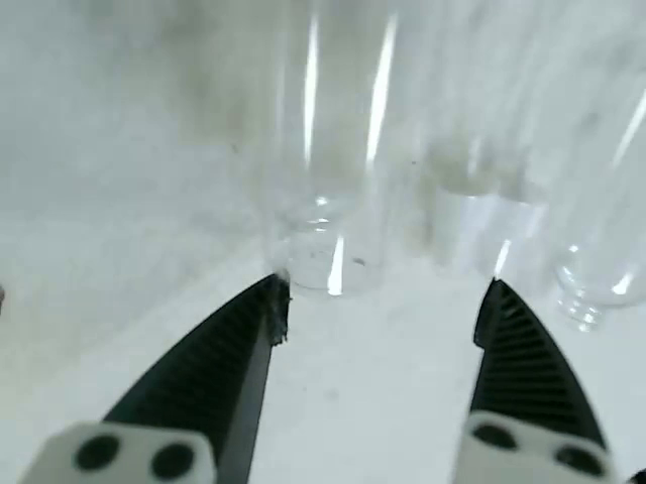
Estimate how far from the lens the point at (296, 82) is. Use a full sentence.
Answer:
Seen from the camera, the point at (296, 82) lies at a depth of 15.8 centimeters.
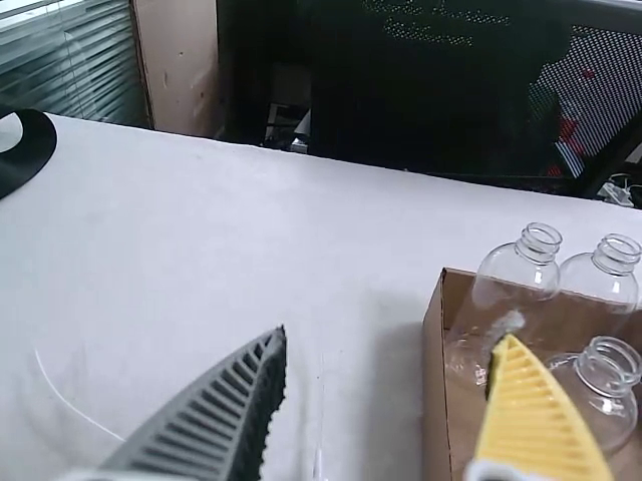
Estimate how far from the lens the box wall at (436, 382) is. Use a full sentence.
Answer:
Seen from the camera, the box wall at (436, 382) lies at a depth of 28.7 centimeters.
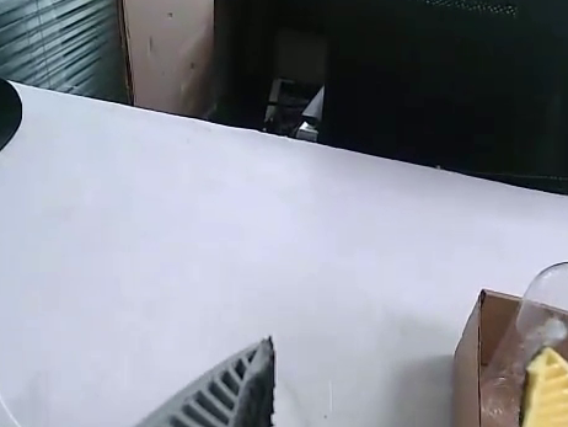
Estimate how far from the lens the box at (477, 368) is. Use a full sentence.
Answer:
Seen from the camera, the box at (477, 368) lies at a depth of 29.5 centimeters.
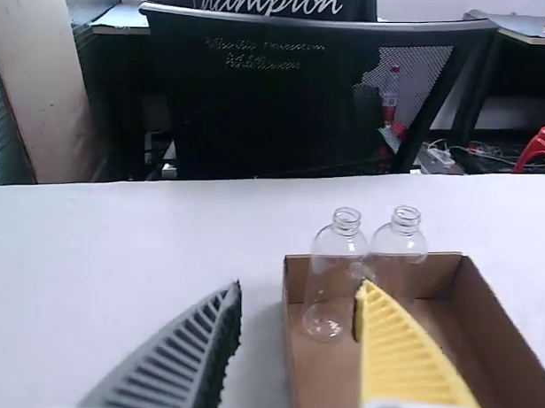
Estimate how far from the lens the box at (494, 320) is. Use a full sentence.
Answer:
Seen from the camera, the box at (494, 320) lies at a depth of 30.1 centimeters.
